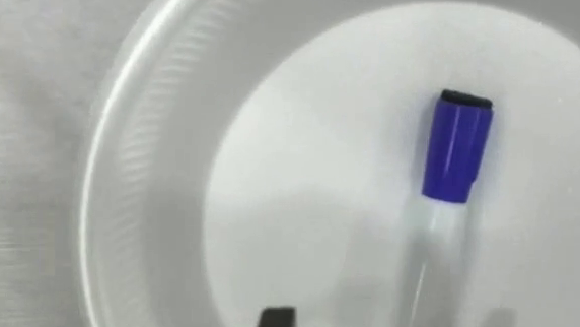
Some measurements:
Let me know the depth of the white plate at column 129, row 144.
(A) 232mm
(B) 125mm
(C) 428mm
(D) 790mm
Answer: A
Looking at this photo, what's the depth of the surface at column 540, row 254?
(A) 143mm
(B) 244mm
Answer: B
The surface at column 525, row 156 from the white plate at column 129, row 144, distance?
(A) 426mm
(B) 231mm
(C) 125mm
Answer: C
Range to the surface at column 419, row 144?
(A) 346mm
(B) 502mm
(C) 238mm
(D) 728mm
Answer: C
Guess how far the surface at column 542, row 150 is from the lens.
(A) 109mm
(B) 237mm
Answer: B
Checking: how far is the surface at column 136, row 227 from my camera right now?
(A) 822mm
(B) 242mm
(C) 446mm
Answer: B
Estimate how far from the lens the surface at column 370, row 100 is.
(A) 1167mm
(B) 402mm
(C) 236mm
(D) 685mm
Answer: C
